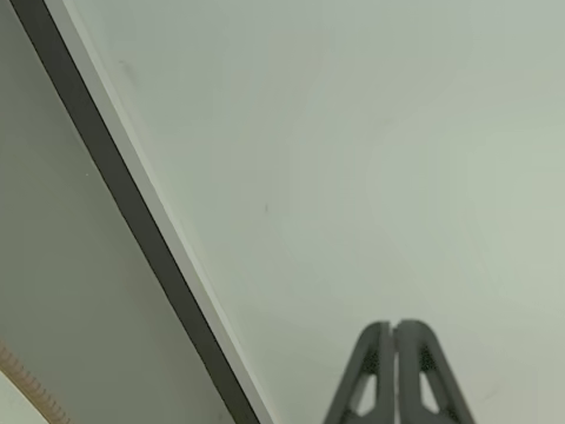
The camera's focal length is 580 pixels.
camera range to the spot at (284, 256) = 79 cm.
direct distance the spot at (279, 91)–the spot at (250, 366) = 43 cm.
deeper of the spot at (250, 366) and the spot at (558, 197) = The spot at (250, 366).
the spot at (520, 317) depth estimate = 73 cm.
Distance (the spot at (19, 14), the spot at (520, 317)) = 71 cm.
